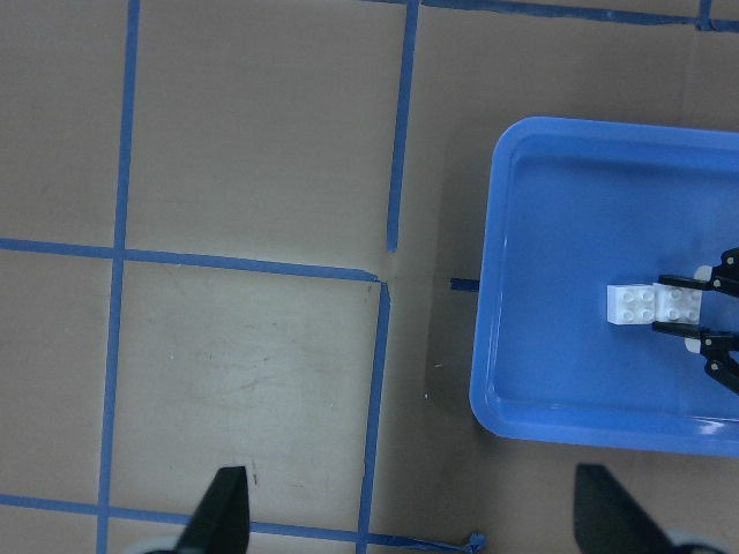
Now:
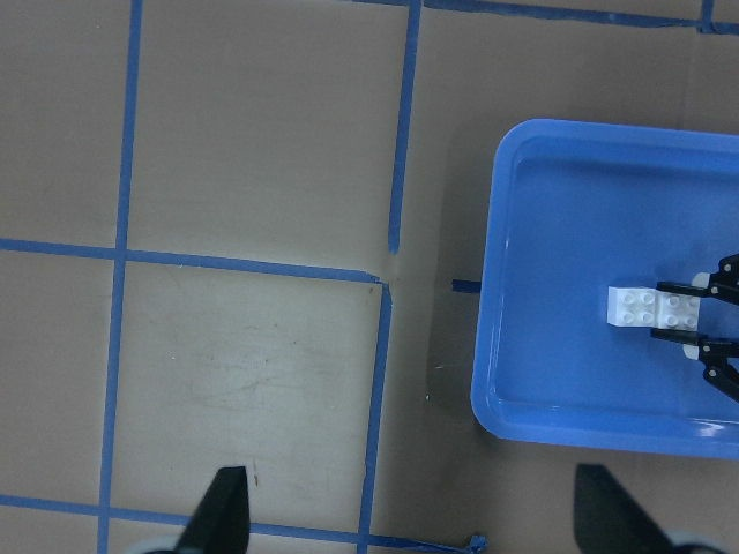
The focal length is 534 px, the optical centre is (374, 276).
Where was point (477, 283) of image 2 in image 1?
[476, 281]
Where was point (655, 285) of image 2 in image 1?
[656, 279]
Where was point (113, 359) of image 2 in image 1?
[112, 358]
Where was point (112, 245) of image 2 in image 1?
[110, 244]
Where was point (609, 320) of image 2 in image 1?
[608, 318]
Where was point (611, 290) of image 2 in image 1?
[610, 289]
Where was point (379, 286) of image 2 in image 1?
[377, 285]
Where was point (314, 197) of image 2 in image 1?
[312, 196]
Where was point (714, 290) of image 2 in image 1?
[716, 283]
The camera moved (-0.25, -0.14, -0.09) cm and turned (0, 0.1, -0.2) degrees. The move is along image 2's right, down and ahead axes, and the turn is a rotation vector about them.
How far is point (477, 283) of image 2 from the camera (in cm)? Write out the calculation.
In image 1: (476, 281)
Lens distortion: small
Without the rotation = (476, 281) rotated by (0, -0.1, 0.2) degrees = (475, 281)
Parallax in x = 475 − 477 = -2 px, too small to triangulate
Depth by eye ≈ 47.1 cm
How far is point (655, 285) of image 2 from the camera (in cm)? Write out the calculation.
In image 1: (656, 279)
Lens distortion: small
Without the rotation = (656, 279) rotated by (0, -0.1, 0.2) degrees = (655, 280)
Parallax in y = 280 − 285 = -5 px, too small to triangulate
Depth by eye ≈ 46.6 cm
